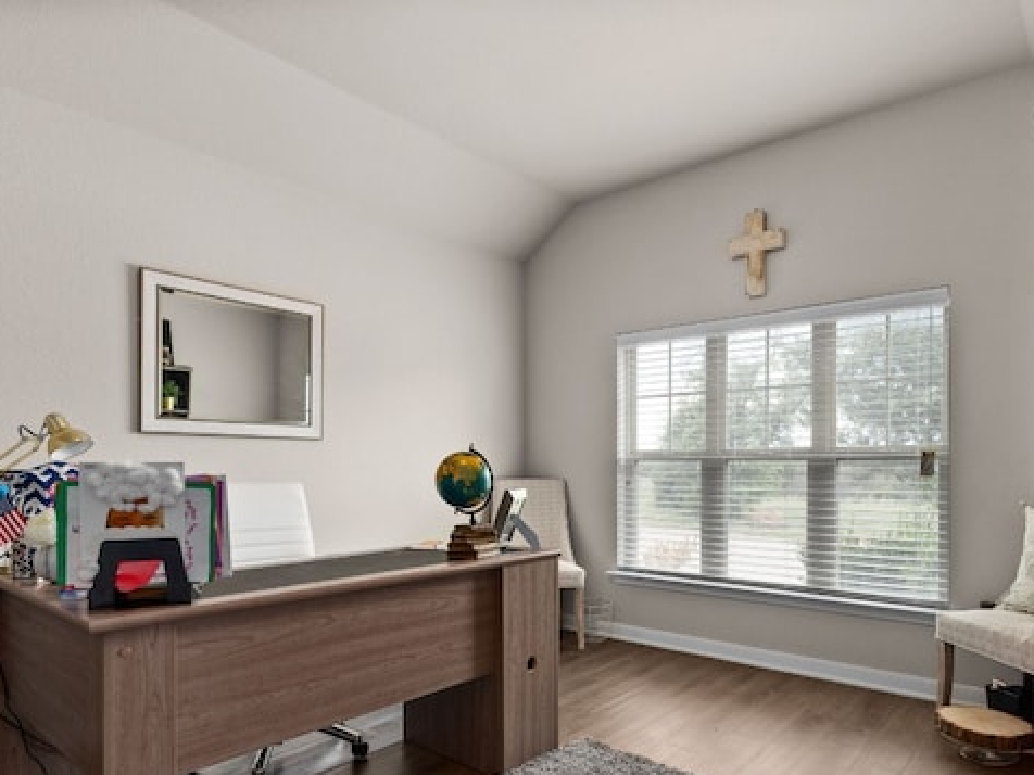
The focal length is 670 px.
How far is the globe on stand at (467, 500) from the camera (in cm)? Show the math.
Edge pixels: (459, 450), (477, 557)
Real span: about 37.2 cm
Span in pixels = sqrt((477 - 459)^2 + (557 - 450)^2) = 109 px
Distance from the camera = focal length * real span / span in pixels = 670 * 37.2 / 109 = 228.7 cm
